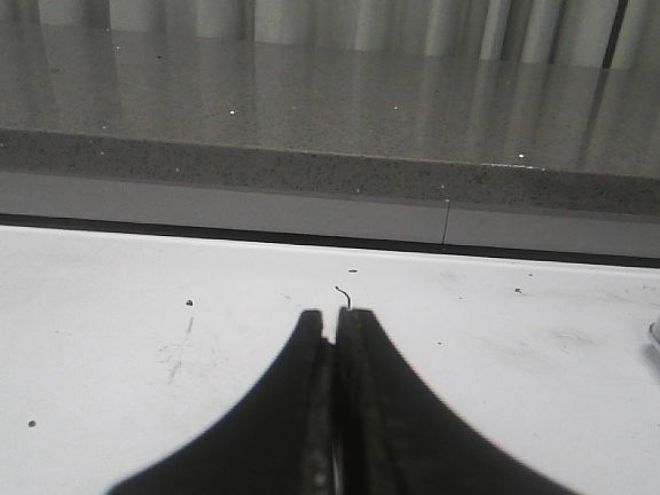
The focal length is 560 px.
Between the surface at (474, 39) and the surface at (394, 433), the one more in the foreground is the surface at (394, 433).
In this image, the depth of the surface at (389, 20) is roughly 41.8 inches.
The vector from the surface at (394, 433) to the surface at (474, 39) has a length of 44.1 inches.
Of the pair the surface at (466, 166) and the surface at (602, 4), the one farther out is the surface at (602, 4).
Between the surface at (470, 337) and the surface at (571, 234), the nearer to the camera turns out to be the surface at (470, 337).
